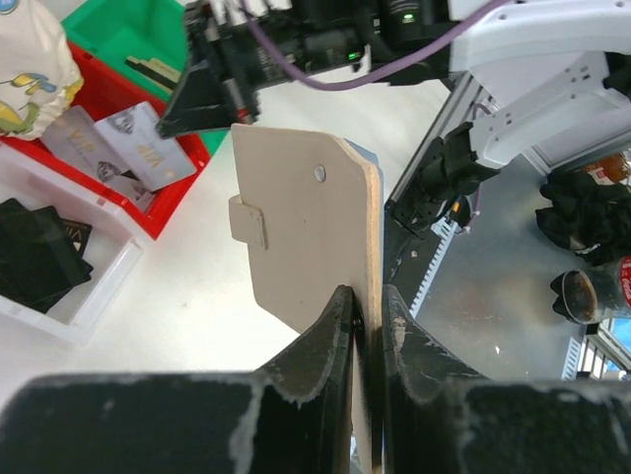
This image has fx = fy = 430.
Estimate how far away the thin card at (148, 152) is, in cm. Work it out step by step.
Physical size ~ 8.2 cm
Edge pixels: (120, 113), (170, 183)
Size in pixels = sqrt((170 - 120)**2 + (183 - 113)**2) = 86 px
Distance from the camera = focal length * physical size / size in pixels = 430 * 8.2 / 86 = 41.0 cm
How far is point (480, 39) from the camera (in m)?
0.37
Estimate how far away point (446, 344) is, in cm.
66.2
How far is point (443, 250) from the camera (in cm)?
70.9
